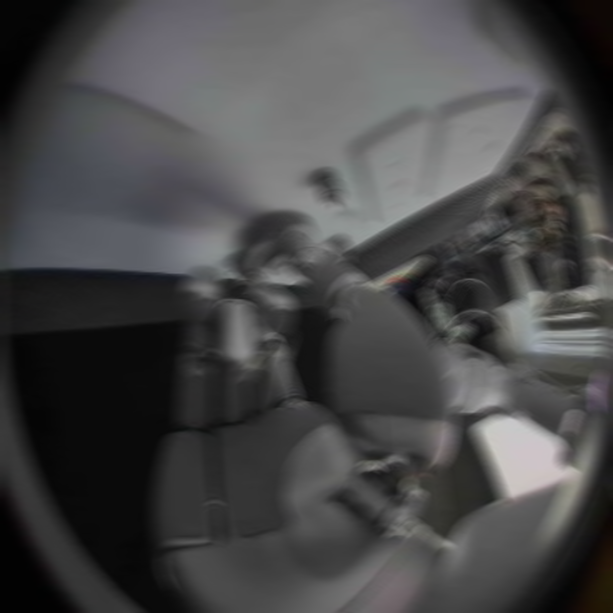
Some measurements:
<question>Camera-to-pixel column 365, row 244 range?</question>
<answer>259 mm.</answer>
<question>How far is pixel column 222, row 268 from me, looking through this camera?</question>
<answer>160 mm.</answer>
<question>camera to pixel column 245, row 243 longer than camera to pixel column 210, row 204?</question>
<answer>Yes.</answer>
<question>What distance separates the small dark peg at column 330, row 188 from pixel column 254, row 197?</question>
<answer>47 mm.</answer>
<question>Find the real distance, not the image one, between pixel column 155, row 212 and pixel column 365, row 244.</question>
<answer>267 mm.</answer>
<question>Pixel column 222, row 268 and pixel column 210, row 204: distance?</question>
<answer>77 mm.</answer>
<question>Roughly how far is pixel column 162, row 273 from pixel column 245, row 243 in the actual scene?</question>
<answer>80 mm.</answer>
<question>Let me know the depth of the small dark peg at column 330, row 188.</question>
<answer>95 mm.</answer>
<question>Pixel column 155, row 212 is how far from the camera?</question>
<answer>72 mm.</answer>
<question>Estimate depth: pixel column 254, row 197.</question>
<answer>99 mm.</answer>
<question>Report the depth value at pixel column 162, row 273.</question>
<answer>124 mm.</answer>
